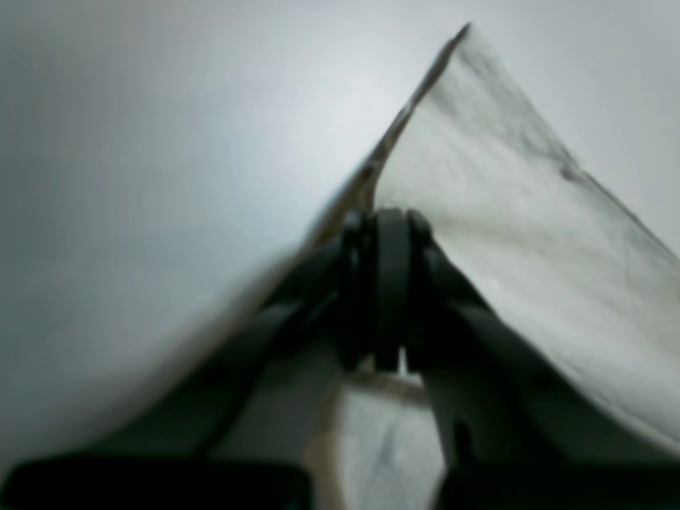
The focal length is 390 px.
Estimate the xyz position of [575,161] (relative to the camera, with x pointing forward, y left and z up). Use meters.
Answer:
(0.171, -0.111, 0.044)

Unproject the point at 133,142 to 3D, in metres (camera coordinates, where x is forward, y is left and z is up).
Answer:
(0.119, 0.060, 0.033)

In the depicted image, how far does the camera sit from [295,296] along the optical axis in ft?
0.276

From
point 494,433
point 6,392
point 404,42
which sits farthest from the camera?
point 404,42

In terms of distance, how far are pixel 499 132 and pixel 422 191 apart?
0.159 feet

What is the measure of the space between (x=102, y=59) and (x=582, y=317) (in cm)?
20.0

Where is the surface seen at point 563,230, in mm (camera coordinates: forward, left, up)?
(159, -97, 11)

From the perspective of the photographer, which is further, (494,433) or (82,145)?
(82,145)

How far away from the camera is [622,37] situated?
189mm

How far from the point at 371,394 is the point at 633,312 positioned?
0.448 feet

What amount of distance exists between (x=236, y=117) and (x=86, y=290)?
0.220ft

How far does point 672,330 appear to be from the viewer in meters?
0.179

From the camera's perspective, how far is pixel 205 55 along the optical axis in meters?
0.127

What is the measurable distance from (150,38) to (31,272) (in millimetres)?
75

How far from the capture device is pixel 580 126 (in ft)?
0.575

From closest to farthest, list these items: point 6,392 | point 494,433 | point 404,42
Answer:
point 494,433 < point 6,392 < point 404,42

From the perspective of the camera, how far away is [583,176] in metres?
0.171

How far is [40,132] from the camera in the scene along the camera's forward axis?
0.113 m

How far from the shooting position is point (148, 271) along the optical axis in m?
0.118

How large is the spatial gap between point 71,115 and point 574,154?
194 millimetres

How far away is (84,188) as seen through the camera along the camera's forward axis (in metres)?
0.115

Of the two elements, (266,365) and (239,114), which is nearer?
(266,365)

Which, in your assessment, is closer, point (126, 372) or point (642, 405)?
point (126, 372)
